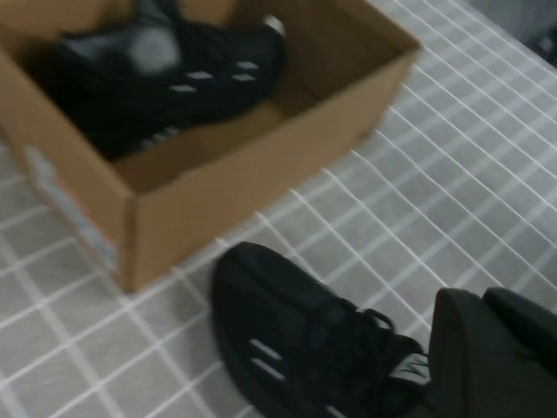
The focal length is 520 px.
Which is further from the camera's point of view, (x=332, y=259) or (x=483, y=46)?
(x=483, y=46)

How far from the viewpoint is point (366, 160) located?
0.563m

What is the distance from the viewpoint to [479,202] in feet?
1.844

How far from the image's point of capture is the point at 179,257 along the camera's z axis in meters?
0.428

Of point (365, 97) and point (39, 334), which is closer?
point (39, 334)

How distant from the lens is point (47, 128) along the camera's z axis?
1.177 feet

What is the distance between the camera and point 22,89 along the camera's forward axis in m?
0.361

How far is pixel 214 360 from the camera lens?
0.394 metres

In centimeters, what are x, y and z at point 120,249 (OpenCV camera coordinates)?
(-10.7, 2.3, 36.4)

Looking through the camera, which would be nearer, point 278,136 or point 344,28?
point 278,136

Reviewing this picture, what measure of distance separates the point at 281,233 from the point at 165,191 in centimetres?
17.0

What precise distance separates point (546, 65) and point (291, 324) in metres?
0.637

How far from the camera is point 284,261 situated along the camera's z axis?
40.4 centimetres

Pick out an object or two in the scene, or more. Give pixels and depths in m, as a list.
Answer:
- box [218,174]: 0.366 m
- loose sneaker [297,339]: 0.348 m

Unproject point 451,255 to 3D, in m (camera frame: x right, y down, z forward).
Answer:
(0.169, 0.038, 0.507)

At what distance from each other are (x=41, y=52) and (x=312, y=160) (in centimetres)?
26.1

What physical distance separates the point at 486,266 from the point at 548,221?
0.114m

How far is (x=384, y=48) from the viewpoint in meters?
0.518
